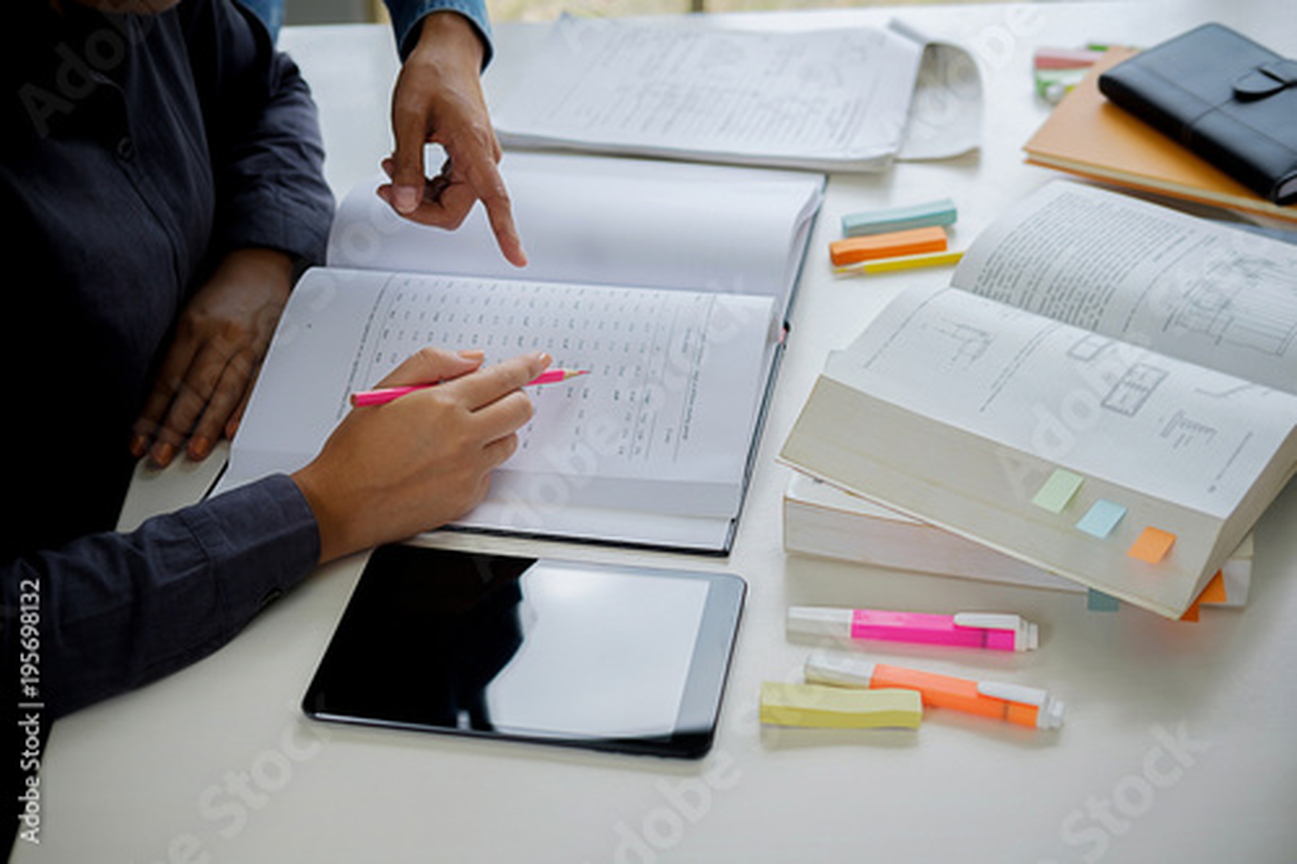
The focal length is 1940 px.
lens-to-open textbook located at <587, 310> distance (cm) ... 109.4
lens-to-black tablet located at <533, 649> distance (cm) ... 92.7
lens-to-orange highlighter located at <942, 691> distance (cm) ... 88.3
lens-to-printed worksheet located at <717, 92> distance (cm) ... 136.9
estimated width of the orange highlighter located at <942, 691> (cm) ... 1.5
